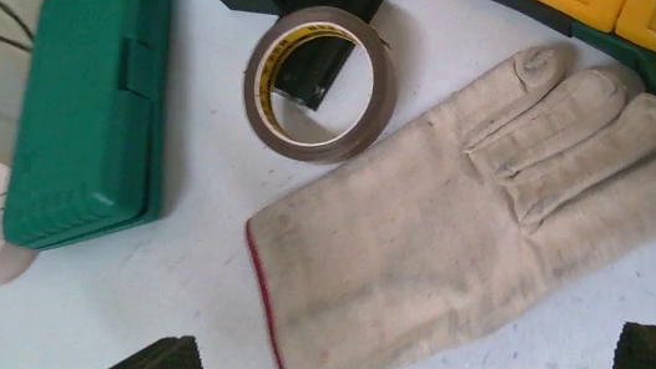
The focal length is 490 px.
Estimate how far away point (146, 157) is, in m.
0.349
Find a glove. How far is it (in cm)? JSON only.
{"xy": [420, 246], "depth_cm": 25.8}
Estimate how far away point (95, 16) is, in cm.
37.9
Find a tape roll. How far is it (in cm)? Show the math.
Location: (302, 26)
Opposite edges: (286, 155), (355, 17)
Size in pixels = √((355 − 286)² + (155 − 17)²) = 154 px
Real size ≈ 9.7 cm
Depth = focal length × real size ÷ size in pixels = 490 × 9.7 ÷ 154 = 30.9 cm
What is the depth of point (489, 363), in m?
0.252
